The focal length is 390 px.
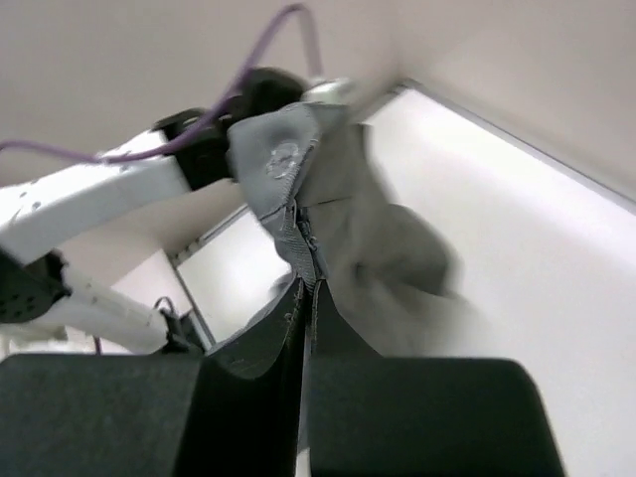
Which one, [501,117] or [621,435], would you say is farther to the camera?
[501,117]

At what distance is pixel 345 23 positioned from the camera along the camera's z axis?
81.2 cm

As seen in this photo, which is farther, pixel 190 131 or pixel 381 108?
pixel 381 108

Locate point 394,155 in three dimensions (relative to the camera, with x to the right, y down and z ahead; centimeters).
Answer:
(14.1, -16.8, 82.0)

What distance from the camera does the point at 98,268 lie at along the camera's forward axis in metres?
0.83

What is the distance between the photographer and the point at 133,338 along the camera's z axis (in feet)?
1.82

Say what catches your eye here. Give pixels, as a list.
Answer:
- garment (348, 229)

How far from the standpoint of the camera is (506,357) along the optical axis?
1.889 ft

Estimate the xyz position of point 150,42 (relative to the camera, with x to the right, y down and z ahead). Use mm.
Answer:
(-283, -310, 618)

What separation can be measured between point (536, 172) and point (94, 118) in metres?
0.77

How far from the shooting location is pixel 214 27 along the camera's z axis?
2.169 feet

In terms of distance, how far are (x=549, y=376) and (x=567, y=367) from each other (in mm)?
29

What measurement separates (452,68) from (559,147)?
26.6cm

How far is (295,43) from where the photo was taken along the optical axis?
0.77 m

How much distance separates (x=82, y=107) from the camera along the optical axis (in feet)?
2.01

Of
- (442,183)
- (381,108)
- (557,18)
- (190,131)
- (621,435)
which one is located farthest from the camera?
(381,108)

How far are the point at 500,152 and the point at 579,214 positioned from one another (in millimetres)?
183

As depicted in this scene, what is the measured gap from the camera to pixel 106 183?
37.0 centimetres
